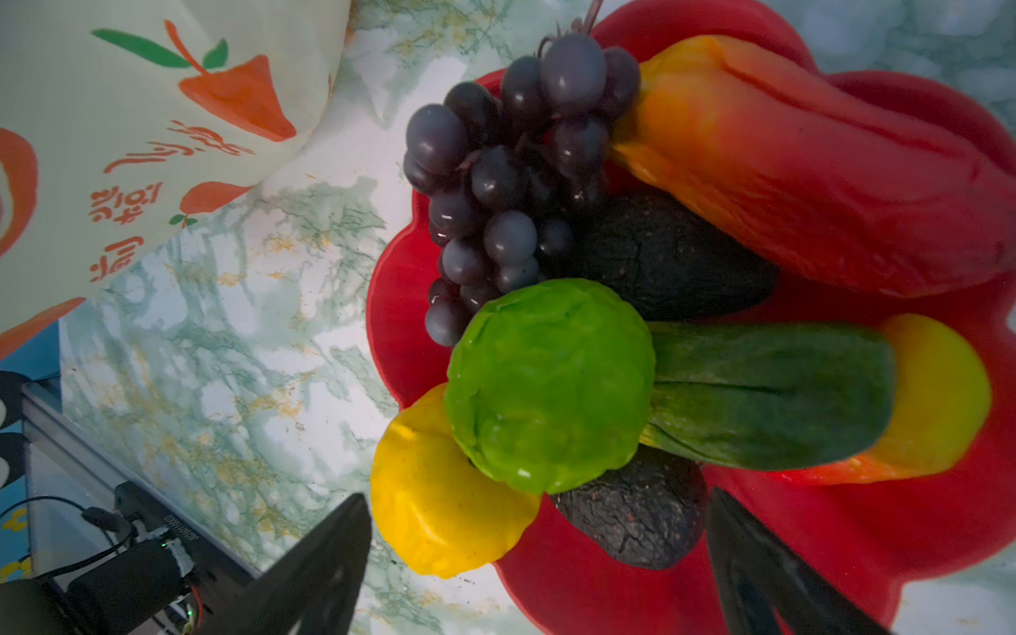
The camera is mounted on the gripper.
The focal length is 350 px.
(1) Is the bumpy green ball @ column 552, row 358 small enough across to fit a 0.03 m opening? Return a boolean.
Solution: False
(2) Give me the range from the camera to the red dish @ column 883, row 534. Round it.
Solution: Roughly 0.13 m.
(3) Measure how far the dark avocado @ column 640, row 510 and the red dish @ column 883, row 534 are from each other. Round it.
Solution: Somewhere around 0.09 m.
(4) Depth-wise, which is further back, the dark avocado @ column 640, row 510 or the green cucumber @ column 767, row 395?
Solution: My answer is the dark avocado.
